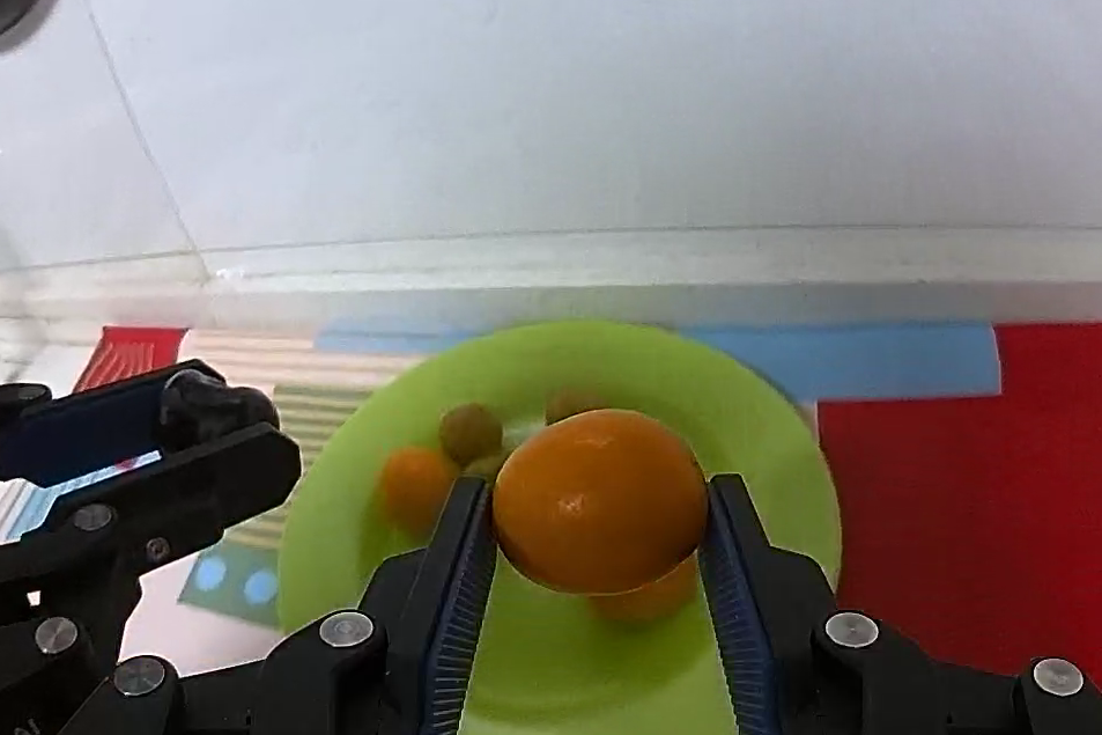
Confirm or deny: the orange at [601, 502] is wider than 0.06 metres.
=> No.
